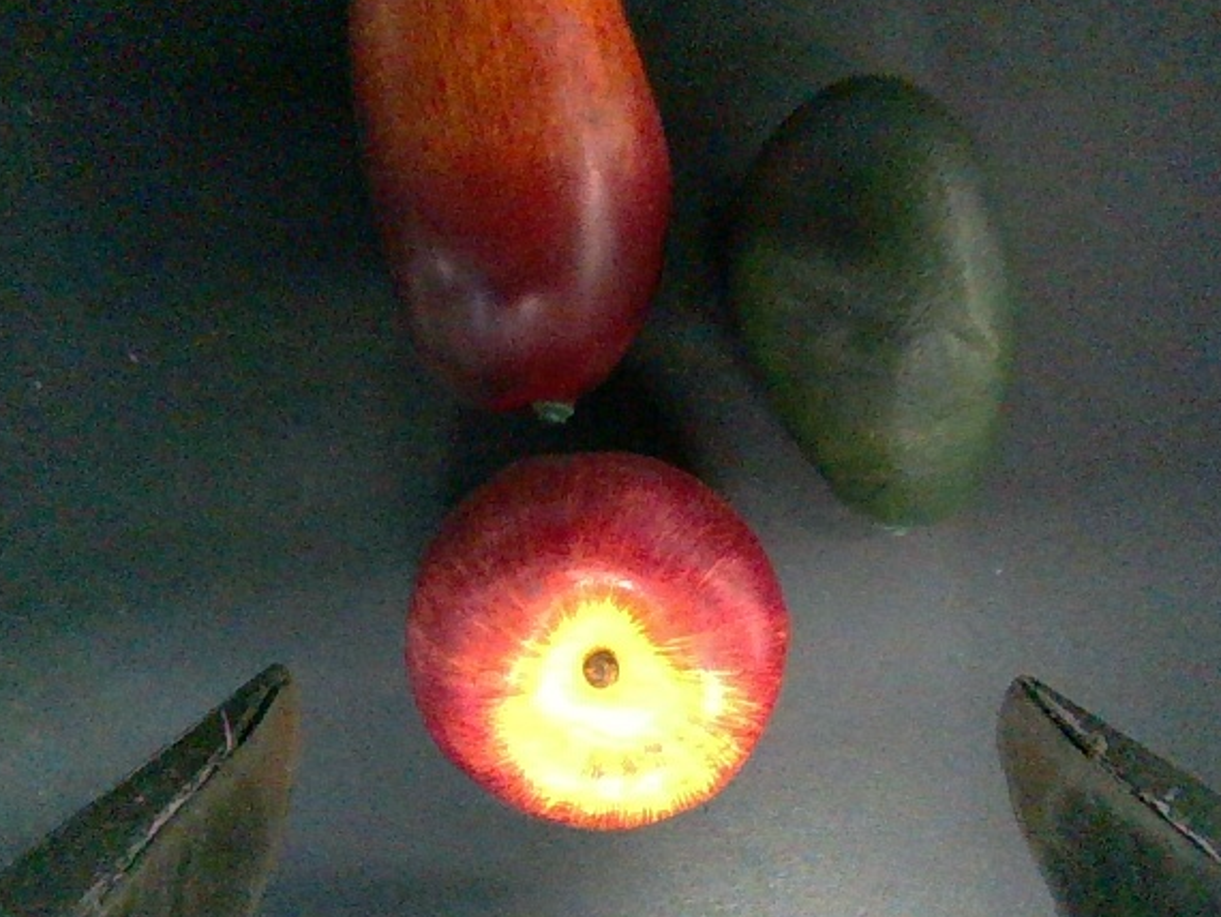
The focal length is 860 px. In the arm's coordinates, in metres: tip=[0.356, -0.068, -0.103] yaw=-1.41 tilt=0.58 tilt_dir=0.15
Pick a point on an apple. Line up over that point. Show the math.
Apple: pixel (598, 663)
Going straight down, the gripper lands at: (617, 654)
Offset right in the picture ≈ -0.003 m
Offset up in the picture ≈ -0.002 m
Picture right, in the arm's axes = (cos(yaw), sin(yaw)) = (cos(-1.41), sin(-1.41)) = (0.160, -0.987)
Picture up, in the arm's axes = (-sin(yaw), cos(yaw)) = (0.987, 0.160)
Move = offset right * picture right + offset up * picture up = -0.003 * (0.160, -0.987) + (-0.002) * (0.987, 0.160) = (-0.002, 0.003) m
Goal = tip + move = (0.356, -0.068) + (-0.002, 0.003) = (0.354, -0.065) m
Distance to move = sqrt((-0.002)^2 + 0.003^2) = 0.004 m
Lined up before moving (within 0.02 m)? 0.004 < 0.02, so yes
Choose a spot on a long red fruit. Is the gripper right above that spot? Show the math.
Long red fruit: pixel (513, 181)
Going straight down, the gripper lands at: (617, 654)
Offset right in the picture ≈ -0.020 m
Offset up in the picture ≈ 0.086 m
Picture right, in the arm's axes = (cos(yaw), sin(yaw)) = (cos(-1.41), sin(-1.41)) = (0.160, -0.987)
Picture up, in the arm's axes = (-sin(yaw), cos(yaw)) = (0.987, 0.160)
Move = offset right * picture right + offset up * picture up = -0.020 * (0.160, -0.987) + 0.086 * (0.987, 0.160) = (0.082, 0.034) m
Goal = tip + move = (0.356, -0.068) + (0.082, 0.034) = (0.438, -0.034) m
Distance to move = sqrt(0.082^2 + 0.034^2) = 0.089 m
Lined up (within 0.02 m)? 0.089 >= 0.02, so no
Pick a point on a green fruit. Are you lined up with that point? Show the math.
Green fruit: pixel (877, 288)
Going straight down, the gripper lands at: (617, 654)
Offset right in the picture ≈ 0.050 m
Offset up in the picture ≈ 0.069 m
Picture right, in the arm's axes = (cos(yaw), sin(yaw)) = (cos(-1.41), sin(-1.41)) = (0.160, -0.987)
Picture up, in the arm's axes = (-sin(yaw), cos(yaw)) = (0.987, 0.160)
Move = offset right * picture right + offset up * picture up = 0.050 * (0.160, -0.987) + 0.069 * (0.987, 0.160) = (0.076, -0.038) m
Goal = tip + move = (0.356, -0.068) + (0.076, -0.038) = (0.432, -0.106) m
Distance to move = sqrt(0.076^2 + (-0.038)^2) = 0.085 m
Lined up (within 0.02 m)? 0.085 >= 0.02, so no
